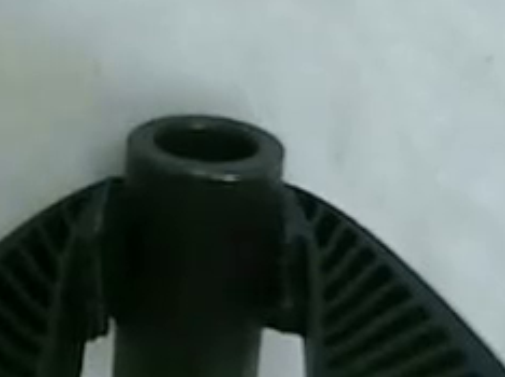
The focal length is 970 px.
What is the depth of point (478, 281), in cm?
13.3
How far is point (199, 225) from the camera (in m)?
0.115
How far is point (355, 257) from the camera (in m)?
0.112
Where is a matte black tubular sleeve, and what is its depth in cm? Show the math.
Location: (197, 298)
Endpoints: (114, 269), (271, 282)
Span in the image = √((271 − 114)² + (282 − 269)²) = 158 px
Real span ≈ 2.0 cm
Depth = focal length × real span / span in the image = 970 × 2.0 / 158 = 12.3 cm
